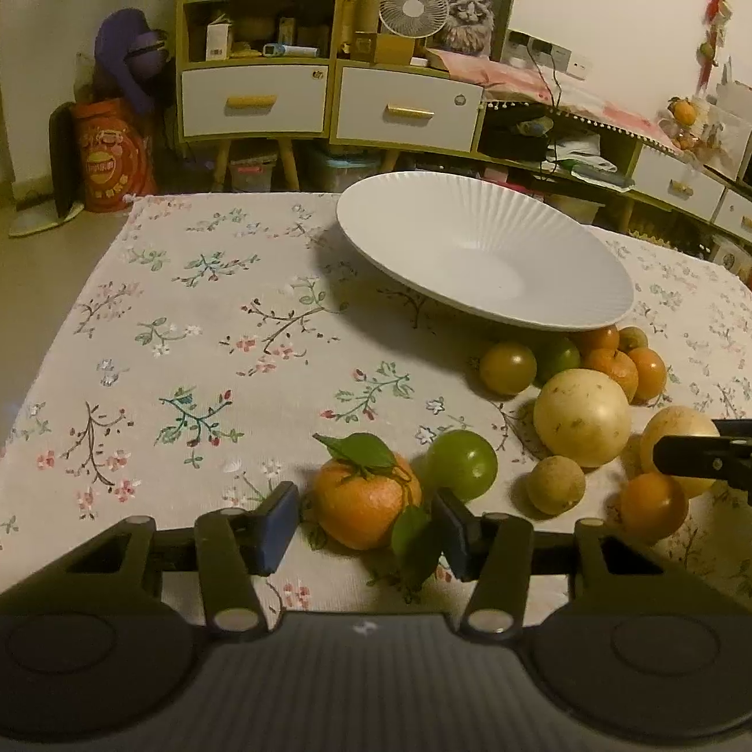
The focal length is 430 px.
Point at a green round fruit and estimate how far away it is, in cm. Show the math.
Location: (459, 458)
Endpoints: (431, 444), (493, 482)
Apparent size = √((493 - 431)² + (482 - 444)²) = 73 px
Actual size ≈ 2.9 cm
Depth = focal length · actual size / apparent size = 430 · 2.9 / 73 = 17.1 cm
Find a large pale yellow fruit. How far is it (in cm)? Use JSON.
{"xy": [581, 416], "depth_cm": 17.7}
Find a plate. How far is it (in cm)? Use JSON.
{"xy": [485, 249], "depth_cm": 31.9}
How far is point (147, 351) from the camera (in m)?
0.207
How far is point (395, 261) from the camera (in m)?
0.257
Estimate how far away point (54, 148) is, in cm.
78.2
